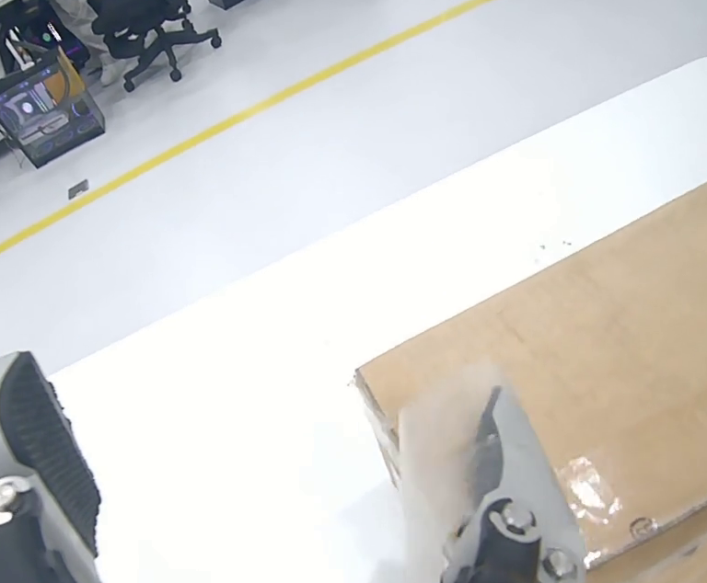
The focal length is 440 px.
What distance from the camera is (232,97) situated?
2.362 metres

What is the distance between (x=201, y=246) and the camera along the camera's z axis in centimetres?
158.3

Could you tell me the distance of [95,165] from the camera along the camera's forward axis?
2.226 meters

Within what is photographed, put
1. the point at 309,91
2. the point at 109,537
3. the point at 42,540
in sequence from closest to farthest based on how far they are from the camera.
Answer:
the point at 42,540 < the point at 109,537 < the point at 309,91

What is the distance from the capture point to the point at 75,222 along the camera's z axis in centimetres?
189.8

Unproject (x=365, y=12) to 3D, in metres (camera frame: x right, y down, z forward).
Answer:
(0.052, -1.527, 2.690)

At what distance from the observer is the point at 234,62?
267.1cm

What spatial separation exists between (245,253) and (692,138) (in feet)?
3.993

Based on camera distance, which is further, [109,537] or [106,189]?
[106,189]

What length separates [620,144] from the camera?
1.782 feet

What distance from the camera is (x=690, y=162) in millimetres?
507

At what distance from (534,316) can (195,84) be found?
9.281 feet

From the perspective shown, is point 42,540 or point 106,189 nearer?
point 42,540

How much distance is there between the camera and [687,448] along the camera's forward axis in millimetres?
174

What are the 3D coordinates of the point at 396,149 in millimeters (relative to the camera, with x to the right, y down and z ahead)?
(147, -508, 1747)

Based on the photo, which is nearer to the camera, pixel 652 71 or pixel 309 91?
pixel 652 71

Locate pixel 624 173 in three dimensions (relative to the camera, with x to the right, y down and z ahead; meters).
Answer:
(0.273, -0.118, 0.514)

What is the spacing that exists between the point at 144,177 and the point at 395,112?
1.136 metres

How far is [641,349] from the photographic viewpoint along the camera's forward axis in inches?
8.05

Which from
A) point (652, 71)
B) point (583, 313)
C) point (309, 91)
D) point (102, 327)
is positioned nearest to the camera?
point (583, 313)

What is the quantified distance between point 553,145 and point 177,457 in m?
0.531

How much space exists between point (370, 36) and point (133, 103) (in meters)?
1.404

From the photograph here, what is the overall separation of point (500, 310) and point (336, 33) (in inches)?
107.83
